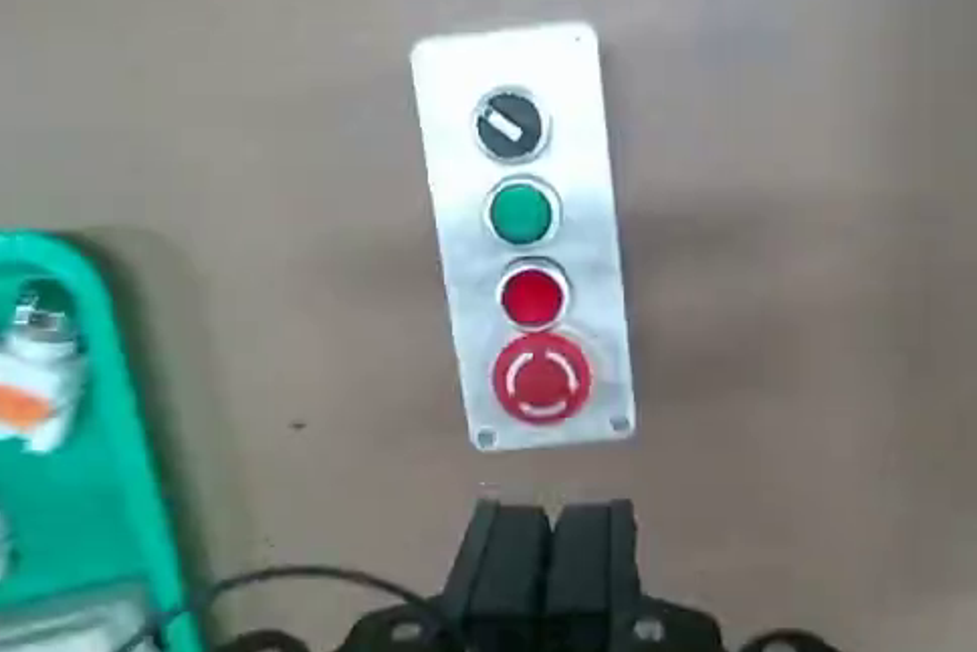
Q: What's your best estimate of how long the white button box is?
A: 0.165 m
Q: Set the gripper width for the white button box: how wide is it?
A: 0.070 m
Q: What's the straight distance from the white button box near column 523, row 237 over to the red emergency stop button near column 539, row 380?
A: 0.056 m
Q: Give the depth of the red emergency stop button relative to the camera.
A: 0.307 m
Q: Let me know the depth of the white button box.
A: 0.301 m
